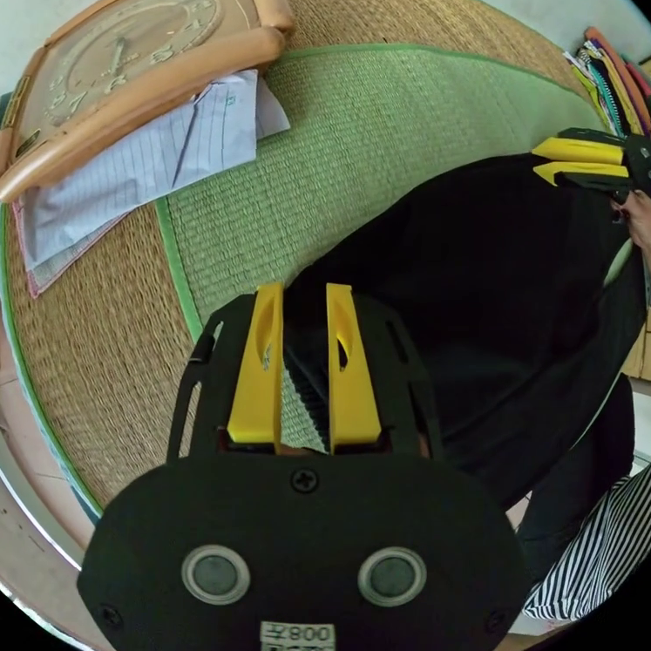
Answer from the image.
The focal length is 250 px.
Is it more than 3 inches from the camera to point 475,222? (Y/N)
Y

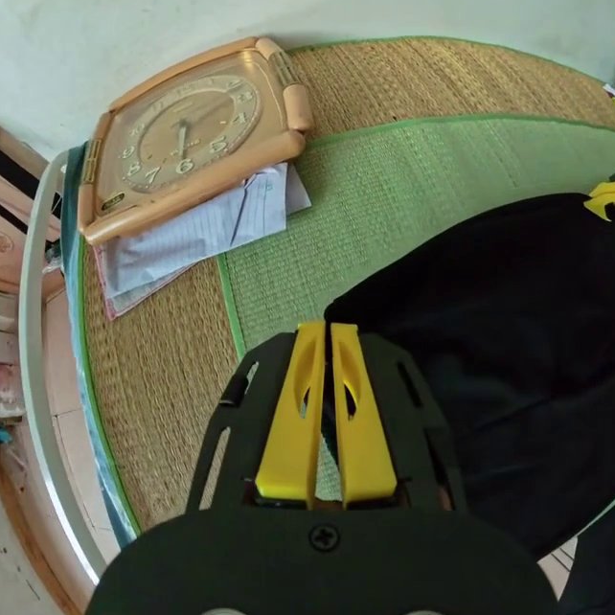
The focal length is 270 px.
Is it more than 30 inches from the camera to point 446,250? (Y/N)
N

